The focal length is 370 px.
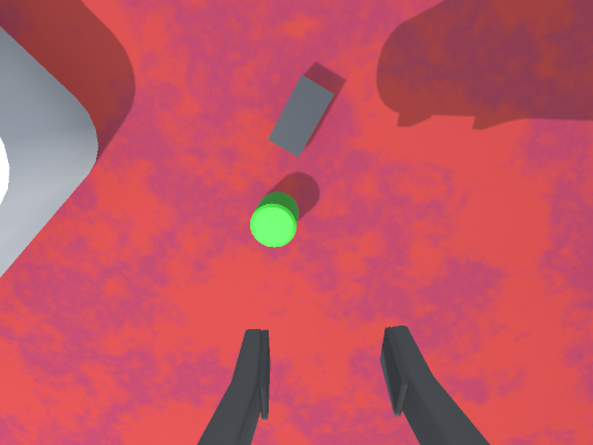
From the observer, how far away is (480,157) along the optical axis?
201mm

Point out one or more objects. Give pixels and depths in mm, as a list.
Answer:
- cylinder (275,219): 191 mm
- block (300,116): 186 mm

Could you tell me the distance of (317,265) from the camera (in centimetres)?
22.8

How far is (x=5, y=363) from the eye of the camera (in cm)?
26.9

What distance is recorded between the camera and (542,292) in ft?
0.741

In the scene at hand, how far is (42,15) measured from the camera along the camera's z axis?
0.190 metres

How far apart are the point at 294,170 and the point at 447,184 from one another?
8.6cm

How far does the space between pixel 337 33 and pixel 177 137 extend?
0.333 feet

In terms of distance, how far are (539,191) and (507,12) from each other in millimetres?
95

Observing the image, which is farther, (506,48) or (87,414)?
(87,414)

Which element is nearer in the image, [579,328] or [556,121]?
[556,121]

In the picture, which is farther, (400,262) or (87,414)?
(87,414)

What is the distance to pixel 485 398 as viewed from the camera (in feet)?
0.836

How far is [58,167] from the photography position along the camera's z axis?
0.182 metres

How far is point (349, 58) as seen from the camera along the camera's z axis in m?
0.188

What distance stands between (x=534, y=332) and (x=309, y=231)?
15.9 cm

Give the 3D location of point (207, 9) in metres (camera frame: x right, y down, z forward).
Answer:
(-0.044, -0.106, 0.185)

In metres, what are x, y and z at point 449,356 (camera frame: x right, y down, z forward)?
(0.102, 0.089, 0.245)
